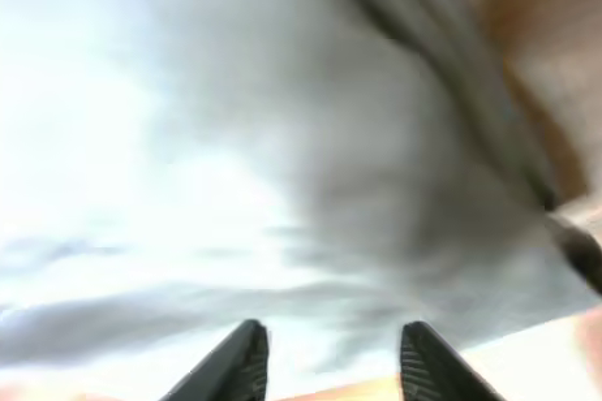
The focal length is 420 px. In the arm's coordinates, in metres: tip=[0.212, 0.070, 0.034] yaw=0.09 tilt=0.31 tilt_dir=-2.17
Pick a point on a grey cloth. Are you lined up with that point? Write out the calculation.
Grey cloth: pixel (213, 159)
Where the gripper would land: (362, 214)
Gap right in the picture ≈ -0.047 m
Gap up in the picture ≈ 0.012 m
Picture right, in the arm's axes = (cos(yaw), sin(yaw)) = (cos(0.09), sin(0.09)) = (0.996, 0.090)
Picture up, in the arm's axes = (-sin(yaw), cos(yaw)) = (-0.090, 0.996)
Move = gap right × picture right + gap up × picture up = -0.047 × (0.996, 0.090) + 0.012 × (-0.090, 0.996) = (-0.048, 0.008) m
Target = tip + move = (0.212, 0.070) + (-0.048, 0.008) = (0.164, 0.078) m
Length of the move = √((-0.048)² + 0.008²) = 0.049 m
Lined up (within 0.02 m)? 0.049 ≥ 0.02, so no
